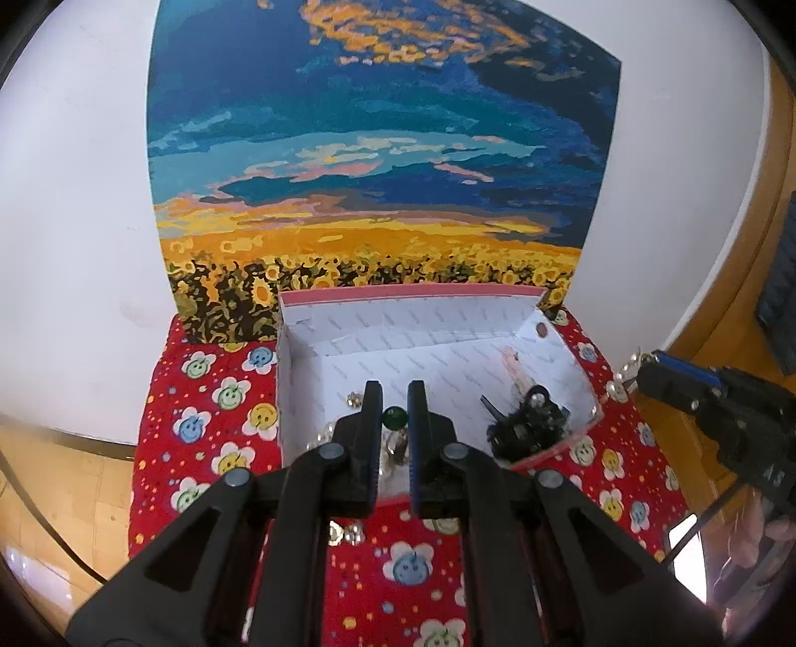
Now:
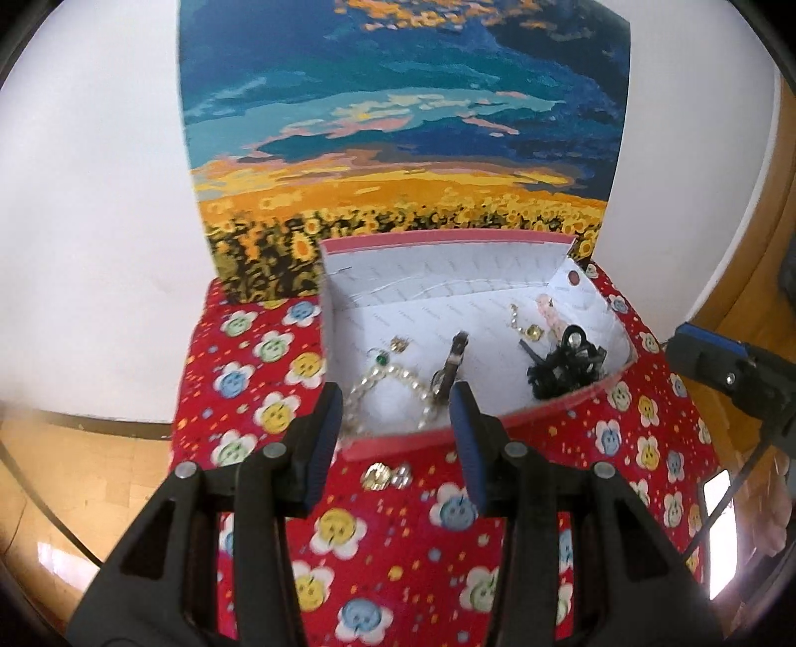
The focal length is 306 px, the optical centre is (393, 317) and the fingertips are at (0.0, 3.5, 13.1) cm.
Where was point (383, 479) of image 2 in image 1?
[336, 536]
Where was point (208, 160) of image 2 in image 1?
[171, 196]
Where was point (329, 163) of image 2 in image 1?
[291, 208]
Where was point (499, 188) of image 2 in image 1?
[468, 238]
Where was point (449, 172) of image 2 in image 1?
[416, 222]
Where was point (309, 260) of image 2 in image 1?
[269, 306]
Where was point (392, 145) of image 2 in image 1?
[358, 191]
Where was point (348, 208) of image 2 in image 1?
[310, 255]
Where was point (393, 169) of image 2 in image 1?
[358, 218]
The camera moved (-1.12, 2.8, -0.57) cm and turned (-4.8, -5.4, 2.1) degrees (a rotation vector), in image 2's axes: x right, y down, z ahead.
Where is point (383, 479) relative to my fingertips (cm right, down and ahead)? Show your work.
Match in image 1: (336, 536)
Lens distortion: too large to triangulate
Depth ≈ 20.4 cm
Right of the camera ≈ -0.7 cm
Down from the camera ≈ 12.0 cm
From the fingertips = (right, down, depth) - fingertips = (-0.7, 12.0, 20.4) - (0.0, 3.5, 13.1) = (-0.7, 8.5, 7.3) cm
Is that point where the fingertips would close? no
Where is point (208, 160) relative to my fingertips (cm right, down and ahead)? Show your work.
Match in image 1: (171, 196)
Lens distortion: too large to triangulate
Depth ≈ 21.8 cm
Right of the camera ≈ -17.2 cm
Down from the camera ≈ -14.6 cm
From the fingertips = (right, down, depth) - fingertips = (-17.2, -14.6, 21.8) - (0.0, 3.5, 13.1) = (-17.2, -18.1, 8.7) cm
Is that point where the fingertips would close? no
